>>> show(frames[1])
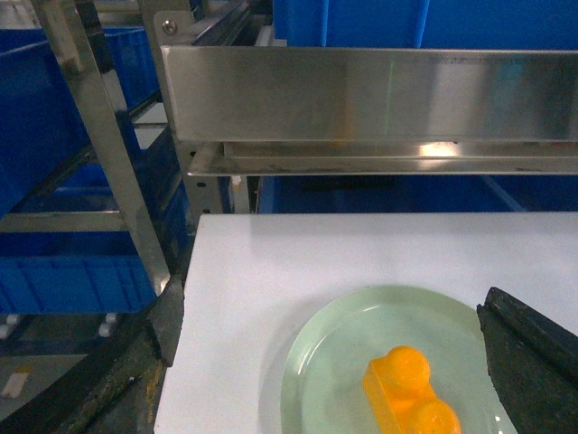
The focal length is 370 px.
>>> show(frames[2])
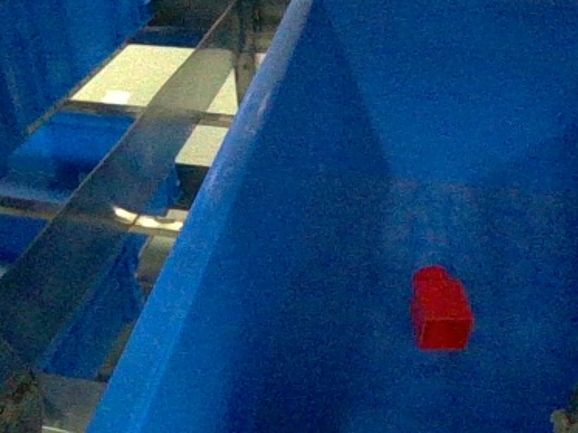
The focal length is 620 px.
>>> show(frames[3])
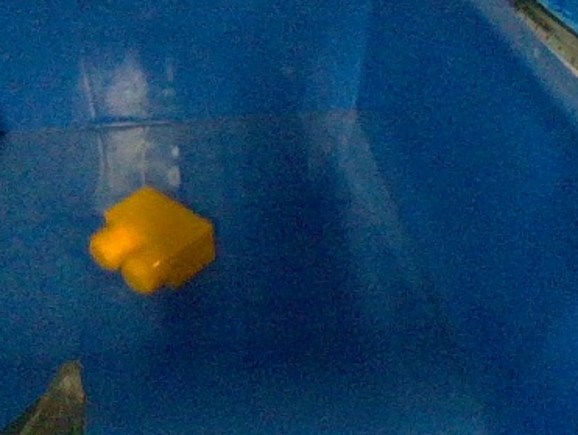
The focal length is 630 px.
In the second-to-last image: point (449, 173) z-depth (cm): 57.5
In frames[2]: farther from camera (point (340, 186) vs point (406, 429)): point (340, 186)
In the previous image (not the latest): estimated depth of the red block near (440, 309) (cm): 41.7
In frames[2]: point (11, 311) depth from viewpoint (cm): 40.3
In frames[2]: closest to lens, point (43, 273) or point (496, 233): point (43, 273)
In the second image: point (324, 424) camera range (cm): 38.5
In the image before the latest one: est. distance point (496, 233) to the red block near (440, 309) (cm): 13.8
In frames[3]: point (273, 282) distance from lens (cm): 40.5
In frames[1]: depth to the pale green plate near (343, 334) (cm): 28.5
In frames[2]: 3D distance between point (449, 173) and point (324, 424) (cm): 28.3
